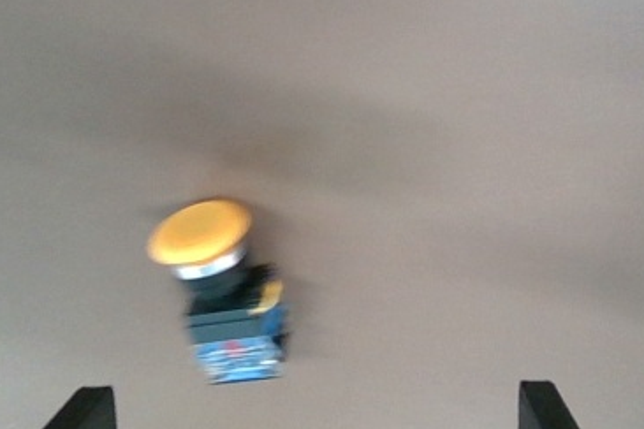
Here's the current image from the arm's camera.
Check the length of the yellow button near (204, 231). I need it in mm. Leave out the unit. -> 45
